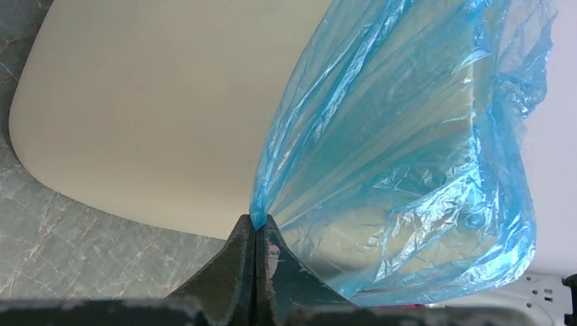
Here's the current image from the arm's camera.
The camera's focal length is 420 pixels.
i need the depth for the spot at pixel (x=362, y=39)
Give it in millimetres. 141 mm
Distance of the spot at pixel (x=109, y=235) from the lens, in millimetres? 322 mm
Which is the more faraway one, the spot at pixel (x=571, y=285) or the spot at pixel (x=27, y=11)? The spot at pixel (x=571, y=285)
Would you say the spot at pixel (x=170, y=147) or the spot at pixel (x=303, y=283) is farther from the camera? The spot at pixel (x=170, y=147)
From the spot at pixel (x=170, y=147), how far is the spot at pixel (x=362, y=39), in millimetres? 117 mm
